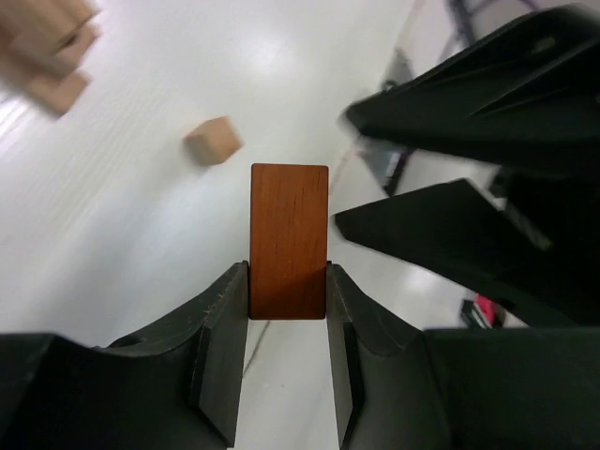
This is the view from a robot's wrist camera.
Q: From this photo, how wide is the smooth reddish-brown rectangular wood block seen at <291, 194>? Measure in millimetres.
A: 29 mm
Q: For a 76 mm opening, is the tan cube seen at <213, 141> narrow enough? Write 1 for yes and 0 for no.
A: 1
Q: Okay, and how long is the smooth reddish-brown rectangular wood block seen at <291, 194>? Measure in millimetres.
A: 59 mm
Q: camera to the smooth reddish-brown rectangular wood block seen at <291, 194> distance pls
Measure in millimetres.
A: 139 mm
